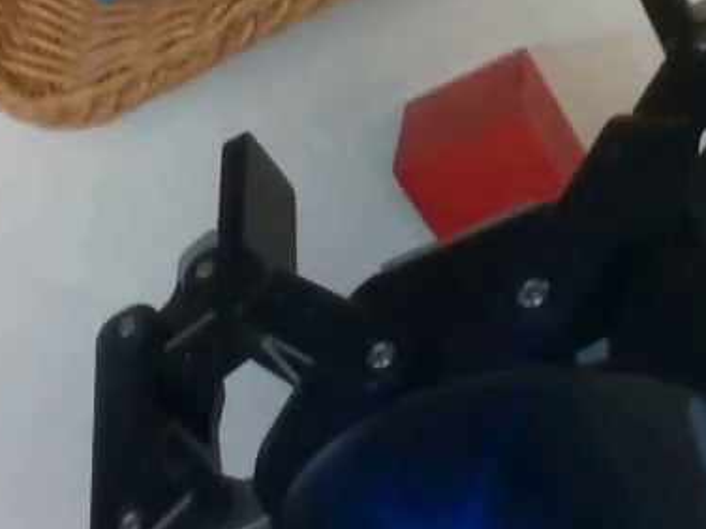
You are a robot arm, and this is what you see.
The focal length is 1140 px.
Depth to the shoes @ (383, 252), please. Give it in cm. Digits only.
No shoes visible
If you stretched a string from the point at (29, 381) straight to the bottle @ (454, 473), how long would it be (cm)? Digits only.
Bottle not found
Any basket in view?
Yes
